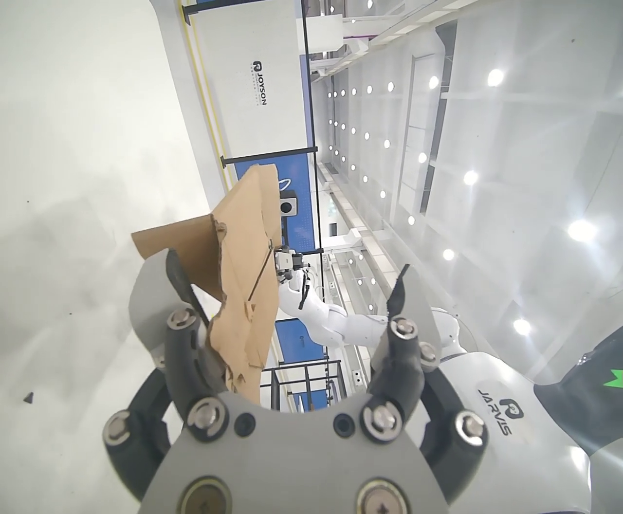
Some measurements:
### From where the camera is, is the spot at (505,105) the more distant one compared to the spot at (156,447)? Answer yes or no.
yes

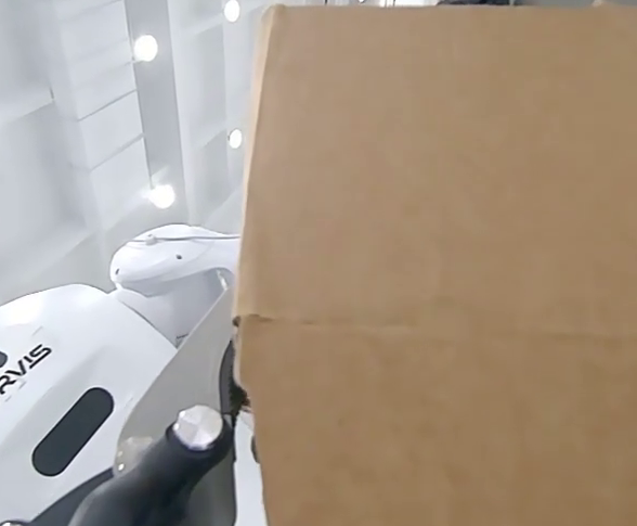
### From where the camera is, is the carton at (525,340) the more distant one compared to the spot at (26,30)? Answer yes or no.
no

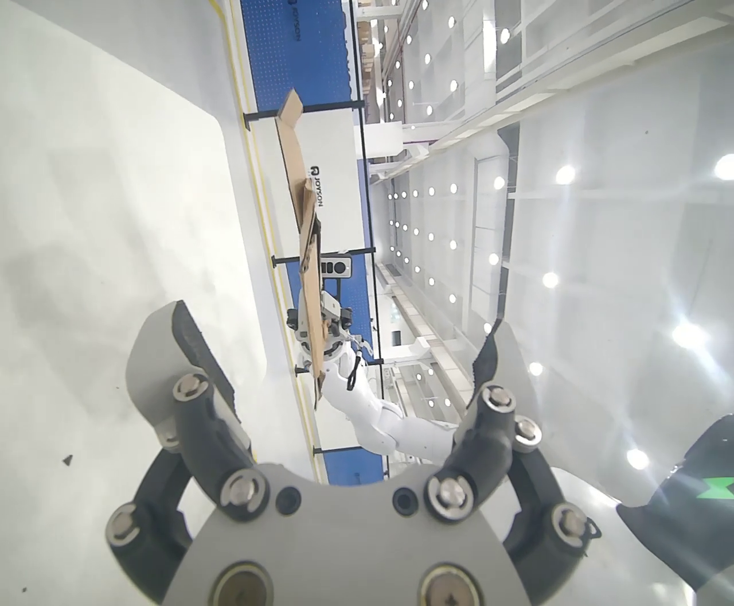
### From where the camera is, is the spot at (186,82) the more distant one compared to the spot at (327,20)? Answer yes or no.
no

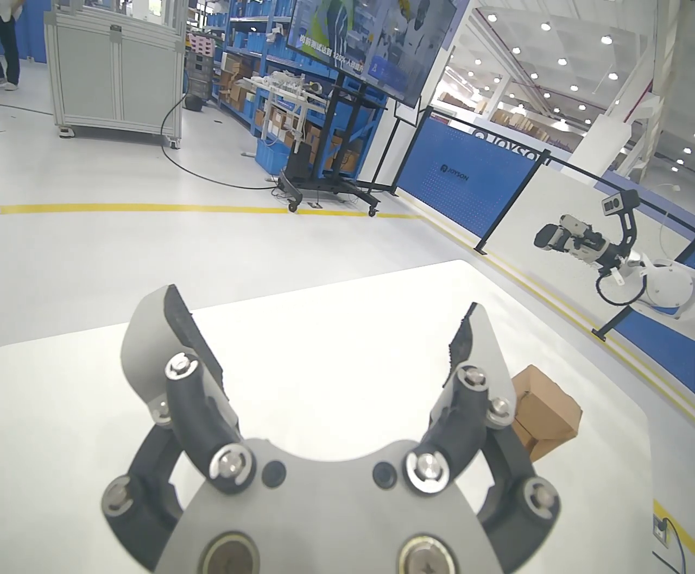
### From where the camera is, is the spot at (477,142) the more distant one compared to the spot at (129,484)? Answer yes or no.
yes

